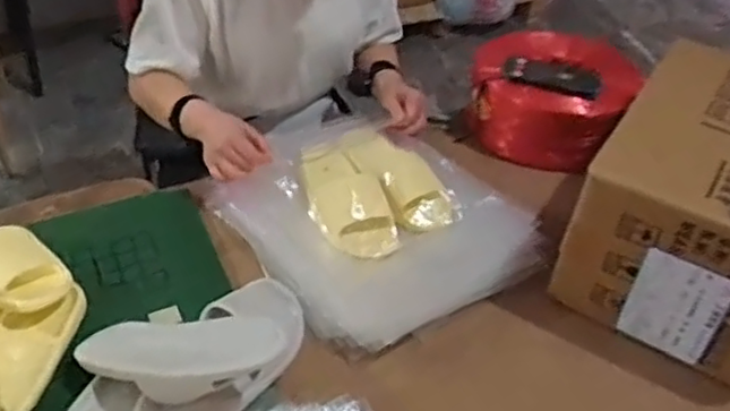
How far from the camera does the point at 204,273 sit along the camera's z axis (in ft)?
3.298

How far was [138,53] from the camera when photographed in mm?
1198

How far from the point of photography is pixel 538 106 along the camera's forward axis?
1201mm

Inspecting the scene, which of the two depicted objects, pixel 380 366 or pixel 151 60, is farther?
pixel 151 60

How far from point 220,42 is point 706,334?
2.655 feet

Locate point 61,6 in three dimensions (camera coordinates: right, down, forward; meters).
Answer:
(-0.823, -0.540, 2.049)

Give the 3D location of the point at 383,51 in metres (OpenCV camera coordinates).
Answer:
(0.031, -0.268, 1.325)

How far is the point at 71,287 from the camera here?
37.25 inches

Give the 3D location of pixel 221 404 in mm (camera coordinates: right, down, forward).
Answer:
(-162, 224, 853)

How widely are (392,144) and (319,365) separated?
359 millimetres

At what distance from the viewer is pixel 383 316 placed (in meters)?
0.972

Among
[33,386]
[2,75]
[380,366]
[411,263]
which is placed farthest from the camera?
[2,75]

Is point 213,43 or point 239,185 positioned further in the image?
point 213,43

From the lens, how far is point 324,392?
3.047 feet

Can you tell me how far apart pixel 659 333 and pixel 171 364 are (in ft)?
1.945

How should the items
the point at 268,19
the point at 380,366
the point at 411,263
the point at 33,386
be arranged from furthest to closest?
the point at 268,19
the point at 411,263
the point at 380,366
the point at 33,386

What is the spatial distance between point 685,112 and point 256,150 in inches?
22.40

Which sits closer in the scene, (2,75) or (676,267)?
(676,267)

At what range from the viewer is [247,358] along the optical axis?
782 millimetres

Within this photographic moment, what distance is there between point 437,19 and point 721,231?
166.3 cm

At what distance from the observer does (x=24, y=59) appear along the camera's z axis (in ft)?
6.843

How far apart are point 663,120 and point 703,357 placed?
0.300 meters

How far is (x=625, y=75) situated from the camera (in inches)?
47.34
